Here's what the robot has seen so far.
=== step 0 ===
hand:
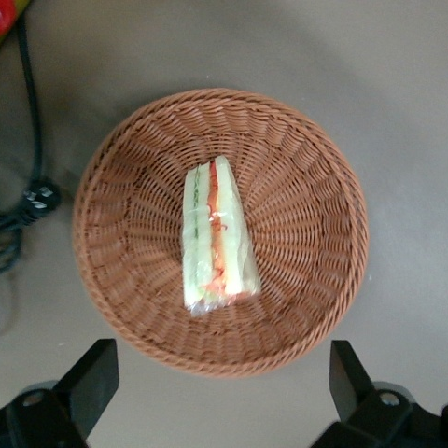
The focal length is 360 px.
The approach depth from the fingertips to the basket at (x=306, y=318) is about 210 mm.
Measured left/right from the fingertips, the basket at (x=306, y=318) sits 70 mm to the right.
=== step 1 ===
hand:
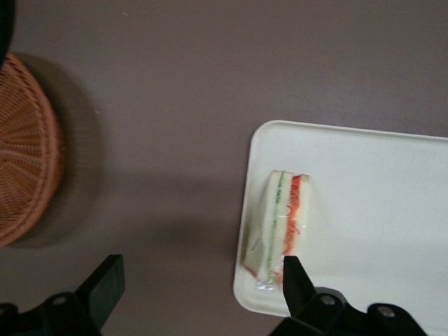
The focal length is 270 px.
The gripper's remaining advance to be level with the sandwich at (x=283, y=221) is 149 mm.
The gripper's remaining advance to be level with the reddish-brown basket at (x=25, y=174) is 238 mm.
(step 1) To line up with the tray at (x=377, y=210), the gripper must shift right.
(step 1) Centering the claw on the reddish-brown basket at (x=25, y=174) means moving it 280 mm to the left and 9 mm up.
